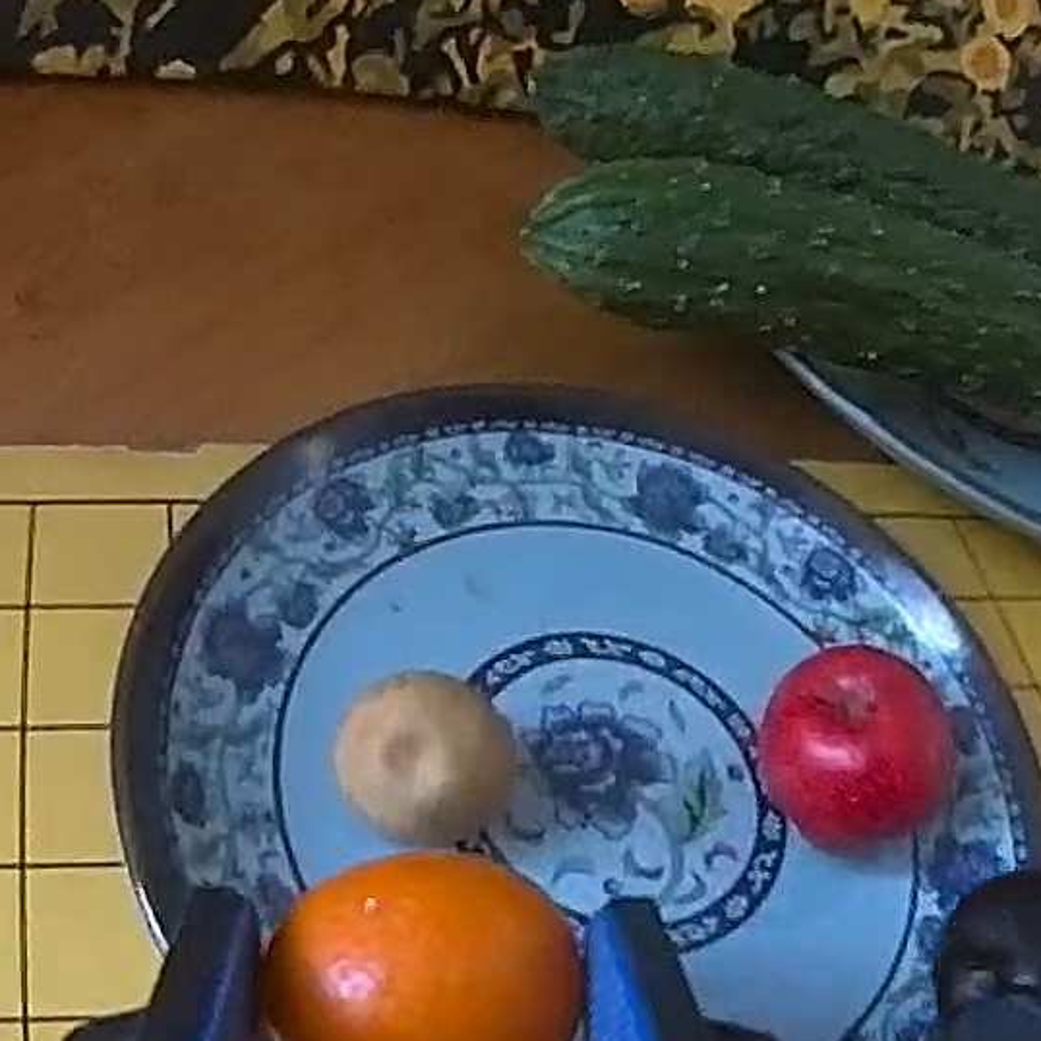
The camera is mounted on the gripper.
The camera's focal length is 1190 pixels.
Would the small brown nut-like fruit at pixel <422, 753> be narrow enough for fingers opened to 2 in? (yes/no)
yes
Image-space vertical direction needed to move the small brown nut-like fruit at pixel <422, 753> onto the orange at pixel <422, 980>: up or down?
down
